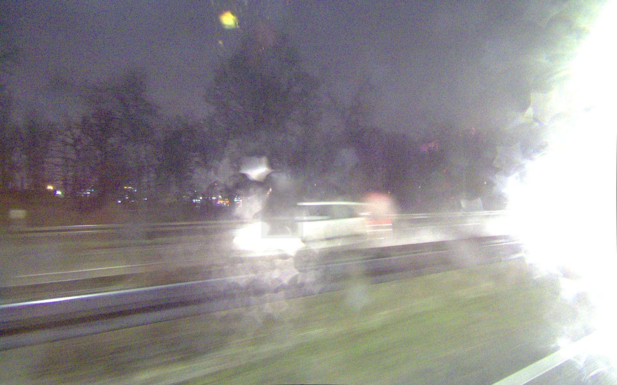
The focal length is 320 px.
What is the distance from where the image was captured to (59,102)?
117ft

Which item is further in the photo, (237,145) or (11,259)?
(237,145)

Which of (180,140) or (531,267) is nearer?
(531,267)

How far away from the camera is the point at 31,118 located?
2992 centimetres

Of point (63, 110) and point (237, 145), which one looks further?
point (63, 110)

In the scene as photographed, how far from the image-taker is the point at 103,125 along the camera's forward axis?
85.7 ft

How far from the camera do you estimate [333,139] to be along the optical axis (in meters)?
28.1

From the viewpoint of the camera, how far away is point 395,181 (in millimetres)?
24755

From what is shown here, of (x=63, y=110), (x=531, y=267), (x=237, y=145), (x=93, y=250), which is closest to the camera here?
(x=531, y=267)

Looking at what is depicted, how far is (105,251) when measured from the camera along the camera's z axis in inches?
409

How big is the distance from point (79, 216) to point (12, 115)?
3790cm

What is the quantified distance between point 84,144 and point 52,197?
88.8ft

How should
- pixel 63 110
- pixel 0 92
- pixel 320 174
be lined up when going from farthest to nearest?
pixel 0 92 > pixel 63 110 > pixel 320 174

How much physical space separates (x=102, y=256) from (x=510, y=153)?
43137 mm

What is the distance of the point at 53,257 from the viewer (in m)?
9.89

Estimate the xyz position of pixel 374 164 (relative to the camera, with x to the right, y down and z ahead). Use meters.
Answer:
(5.50, -2.50, 27.13)

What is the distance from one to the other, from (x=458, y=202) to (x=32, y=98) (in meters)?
40.2

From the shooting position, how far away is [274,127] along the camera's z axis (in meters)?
31.8

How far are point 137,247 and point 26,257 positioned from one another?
286 centimetres

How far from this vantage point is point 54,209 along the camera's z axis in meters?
13.5

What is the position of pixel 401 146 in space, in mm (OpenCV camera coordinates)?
(14362, -7346, 49937)

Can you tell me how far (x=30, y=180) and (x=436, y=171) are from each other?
33.4 m

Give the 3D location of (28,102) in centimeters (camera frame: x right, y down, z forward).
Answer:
(-2598, -822, 2913)
